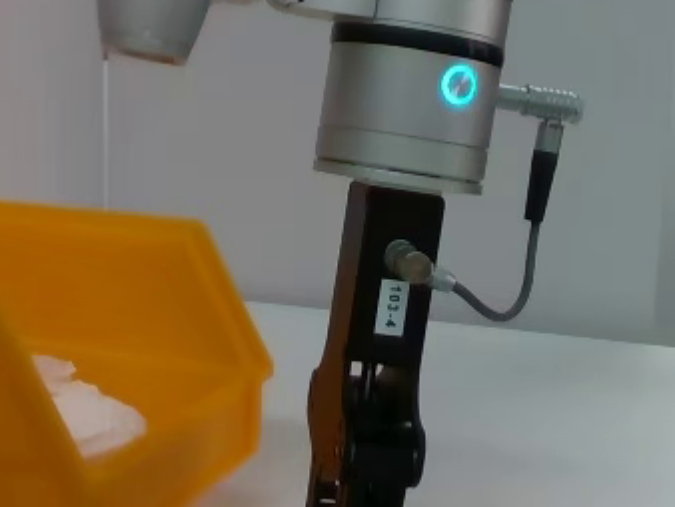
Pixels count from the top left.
Q1. Is it the case that pixel (526,64) lies farther from the camera than pixel (278,390)? Answer in JSON.
A1. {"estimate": true}

Q2. At what distance from the camera does pixel (140,334) appear in metres? Answer in JSON.
A2. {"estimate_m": 0.52}

Q3. Given pixel (126,220) and pixel (554,342), return the one closer to the camera. Answer in JSON.
A3. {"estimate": "pixel (126,220)"}

Q4. I need to know: is pixel (498,200) over 1m from the camera? Answer in JSON.
A4. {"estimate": false}

Q5. How far is pixel (218,270) from me, looking through this camera in metres? Answer in JSON.
A5. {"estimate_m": 0.51}

Q6. Next, the distance between pixel (126,220) and pixel (554,342). Give it in metres. Answer in JSON.
A6. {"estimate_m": 0.35}

